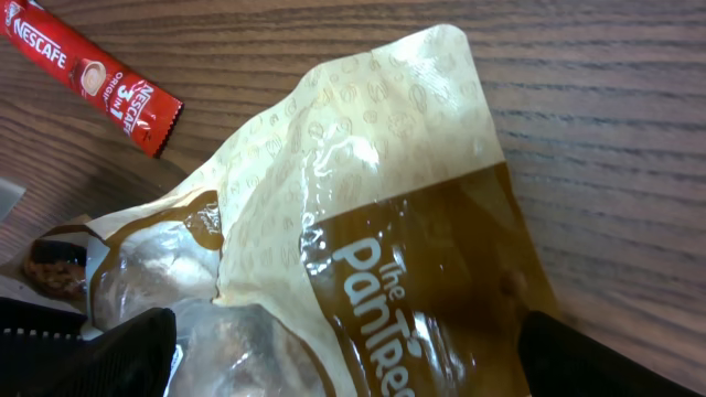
The packet @ <140, 108>: nearer than 23 cm to the end effector's fingertips?
A) No B) Yes
B) Yes
depth of the long snack pack @ <342, 229>
A) 11.5 cm B) 4.4 cm C) 2.7 cm D) 7.1 cm
A) 11.5 cm
Which way and how far, horizontally and vertically, to line the fingers up with the long snack pack @ <342, 229>?
0.2 cm left / 1.4 cm up
